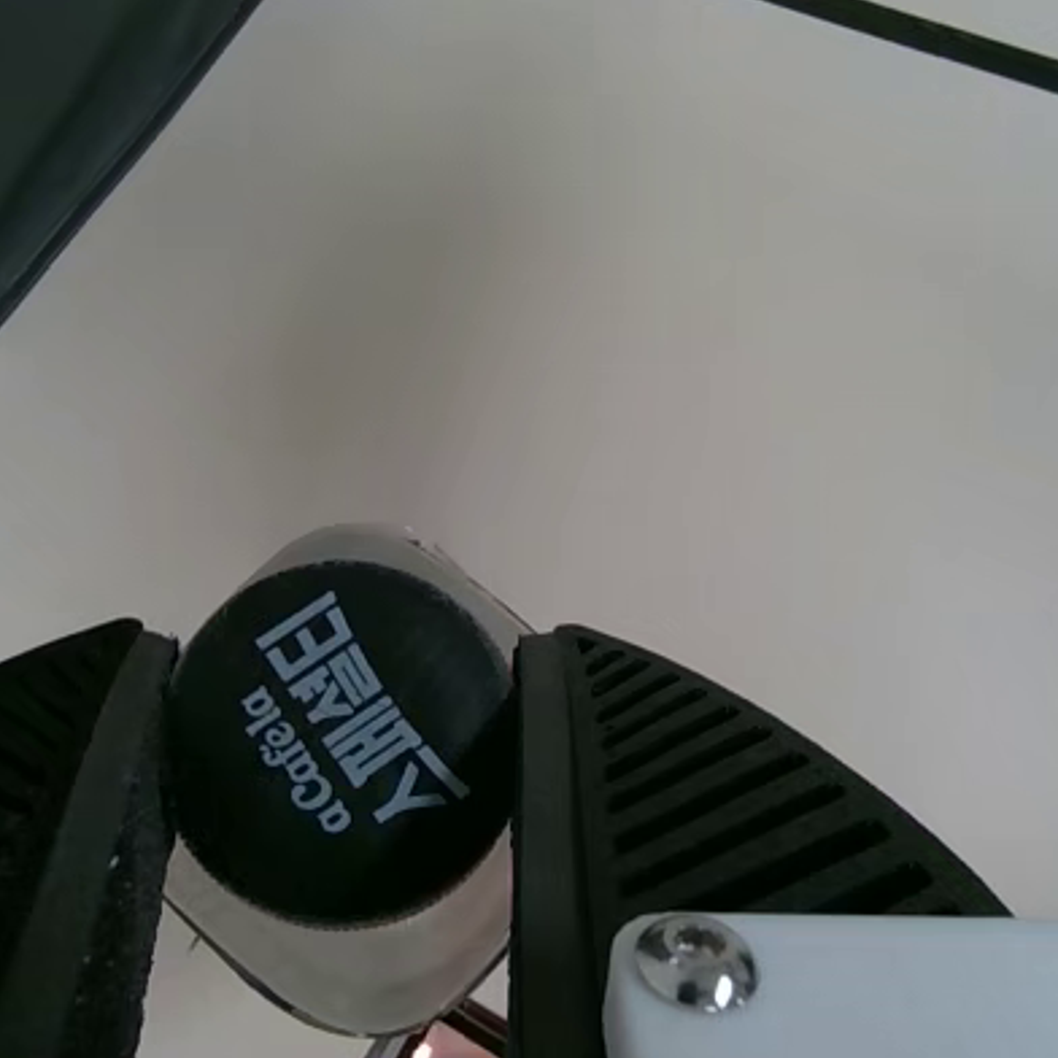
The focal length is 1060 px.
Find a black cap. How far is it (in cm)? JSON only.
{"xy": [341, 703], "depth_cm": 11.4}
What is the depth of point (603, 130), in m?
0.394
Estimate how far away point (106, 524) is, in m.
0.343
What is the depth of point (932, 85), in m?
0.394
